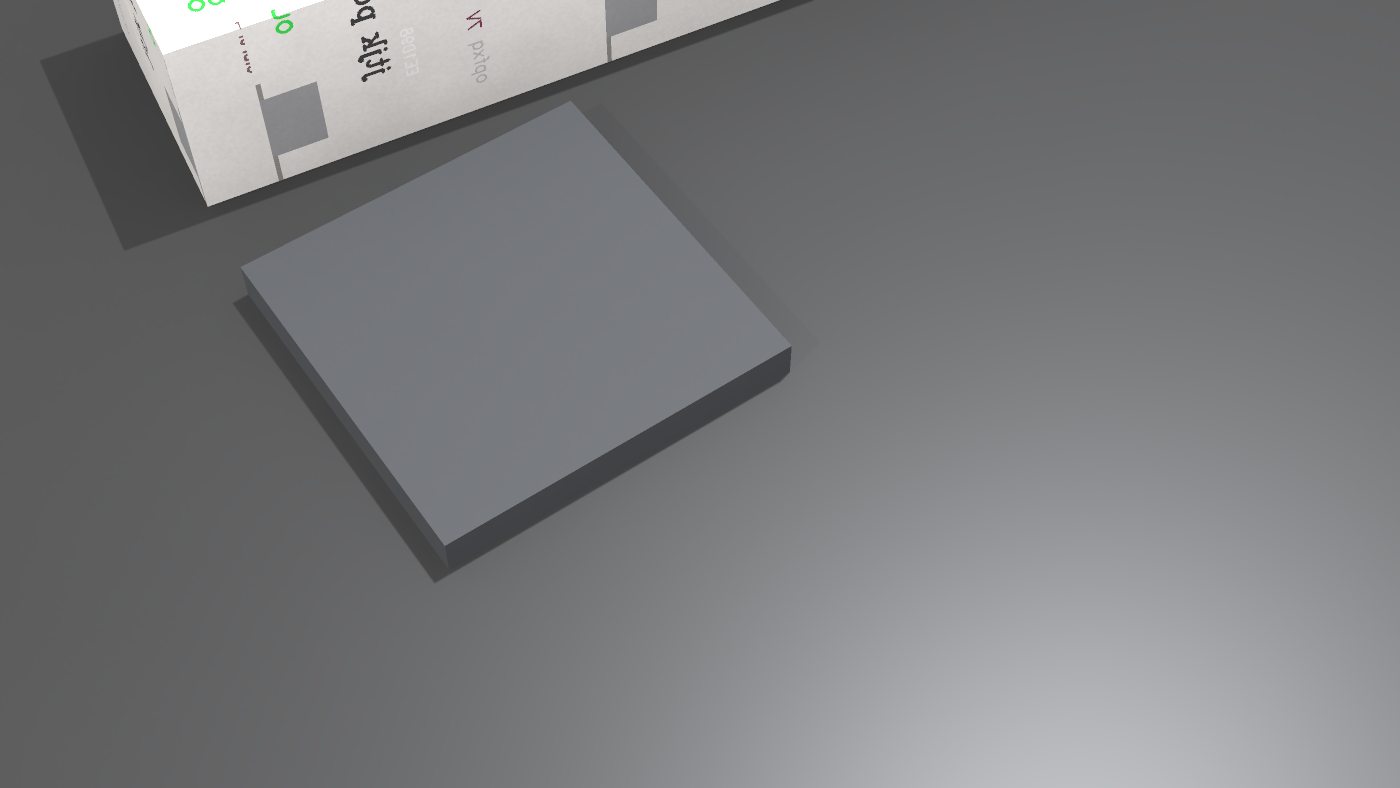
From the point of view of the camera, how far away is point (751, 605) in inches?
12.21

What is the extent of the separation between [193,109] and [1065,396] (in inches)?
5.90

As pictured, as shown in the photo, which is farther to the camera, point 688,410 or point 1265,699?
point 688,410

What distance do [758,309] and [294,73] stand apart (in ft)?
0.284

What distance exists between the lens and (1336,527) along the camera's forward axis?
0.319 m

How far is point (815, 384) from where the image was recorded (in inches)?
13.14

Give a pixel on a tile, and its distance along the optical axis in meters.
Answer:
(514, 329), 0.330 meters

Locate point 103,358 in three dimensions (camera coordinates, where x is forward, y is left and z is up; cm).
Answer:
(33.6, 9.8, 0.6)

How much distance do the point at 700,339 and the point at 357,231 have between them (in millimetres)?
61

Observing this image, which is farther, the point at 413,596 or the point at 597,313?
the point at 597,313

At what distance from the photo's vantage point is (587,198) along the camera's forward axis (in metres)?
0.346

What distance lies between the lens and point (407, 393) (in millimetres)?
323

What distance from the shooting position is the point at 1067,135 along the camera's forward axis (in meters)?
0.365

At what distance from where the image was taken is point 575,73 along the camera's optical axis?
0.371 m

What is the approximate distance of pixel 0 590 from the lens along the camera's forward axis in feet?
1.020

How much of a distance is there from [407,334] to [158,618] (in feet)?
0.195

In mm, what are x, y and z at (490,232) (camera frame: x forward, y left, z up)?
(342, 35, 27)

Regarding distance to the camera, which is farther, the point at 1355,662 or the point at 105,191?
the point at 105,191
